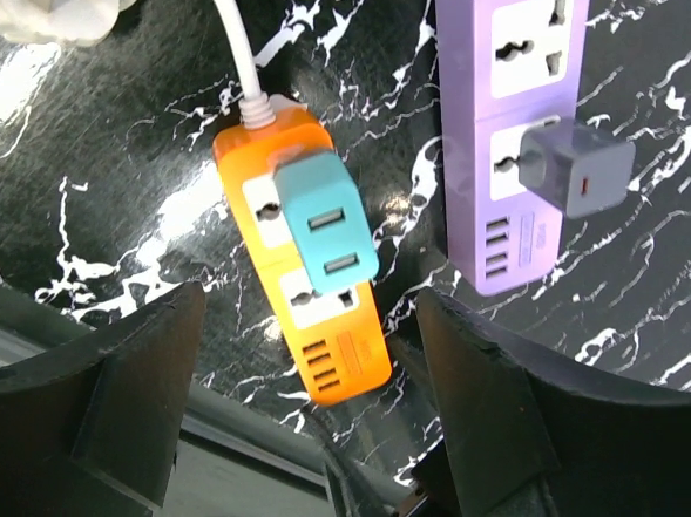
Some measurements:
Is the direct distance between the plug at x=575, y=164 and the gripper's fingertips over 2 inches? Format: JSON
Answer:
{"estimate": true}
To avoid the purple power strip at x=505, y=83, does the gripper go right or left? Format: JSON
Answer:
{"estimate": "left"}
Assuming the plug stays put, should the purple power strip be carried down or up in the picture to reach it? Format: JSON
Answer:
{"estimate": "down"}
